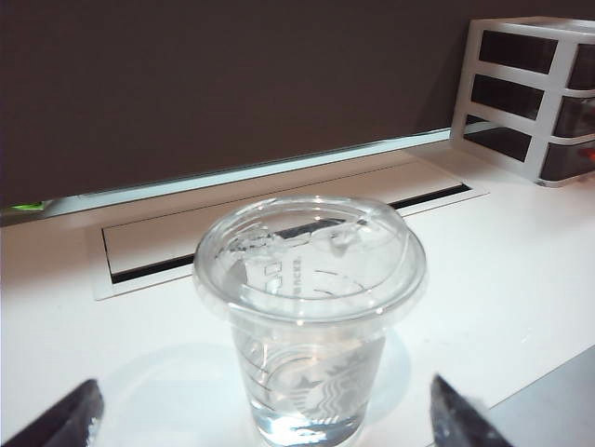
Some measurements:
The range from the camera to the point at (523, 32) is 45.2 centimeters.
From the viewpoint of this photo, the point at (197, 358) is 25.7 centimeters away.
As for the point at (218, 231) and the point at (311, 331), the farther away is the point at (218, 231).
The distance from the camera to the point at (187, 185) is 46.5 centimeters.
